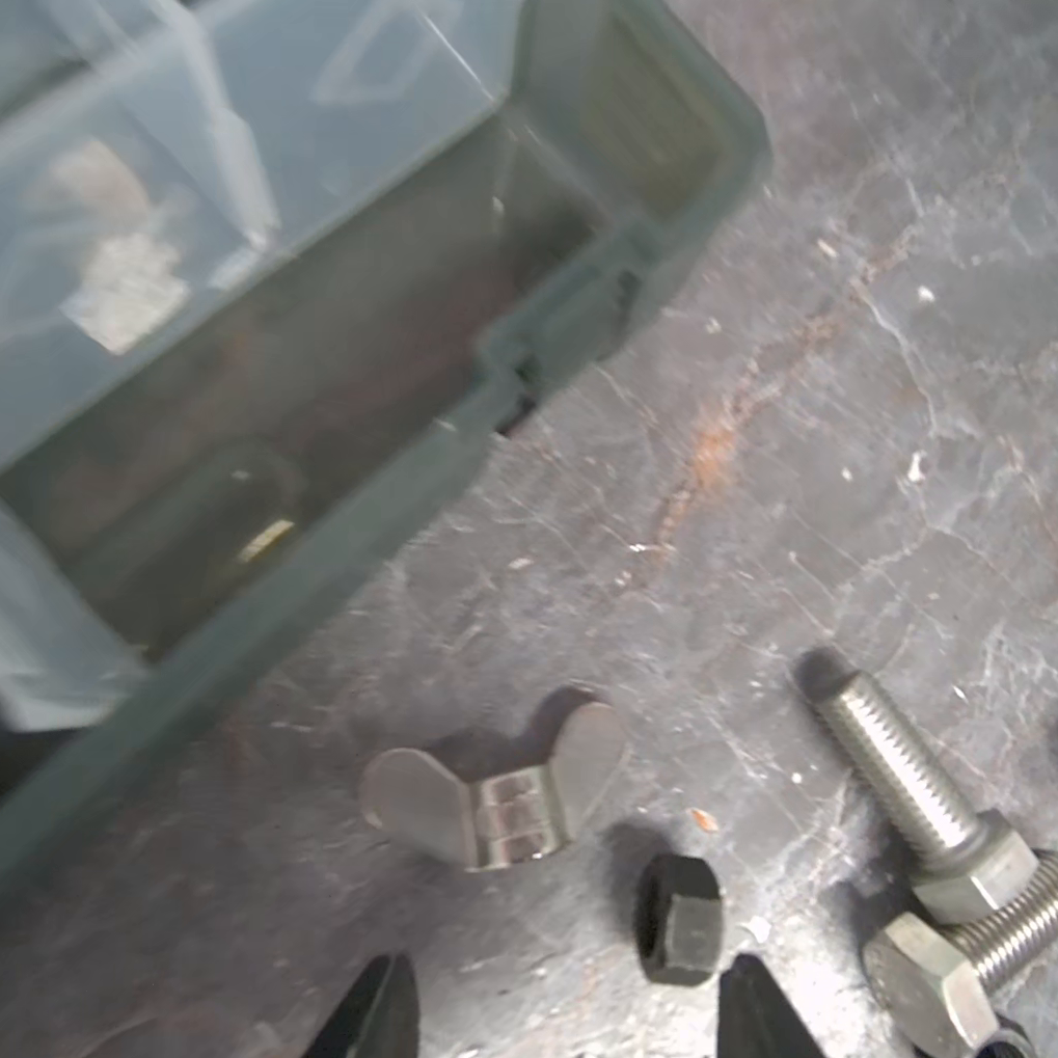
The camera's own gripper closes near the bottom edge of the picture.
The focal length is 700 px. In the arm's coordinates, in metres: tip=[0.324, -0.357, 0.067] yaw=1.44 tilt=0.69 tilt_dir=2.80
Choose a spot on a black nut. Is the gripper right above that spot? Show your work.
Black nut: pixel (680, 933)
Going straight down, the gripper lands at: (510, 917)
Gap right in the image: about 0.029 m
Gap up in the image: about 0.001 m
Image right, in the arm's axes = (cos(yaw), sin(yaw)) = (cos(1.44), sin(1.44)) = (0.130, 0.991)
Image up, in the arm's axes = (-sin(yaw), cos(yaw)) = (-0.991, 0.130)
Move = gap right * image right + gap up * image up = 0.029 * (0.130, 0.991) + 0.001 * (-0.991, 0.130) = (0.003, 0.029) m
New position = tip + move = (0.324, -0.357) + (0.003, 0.029) = (0.327, -0.328) m
Length of the move = sqrt(0.003^2 + 0.029^2) = 0.029 m
Lined up (within 0.02 m)? 0.029 >= 0.02, so no
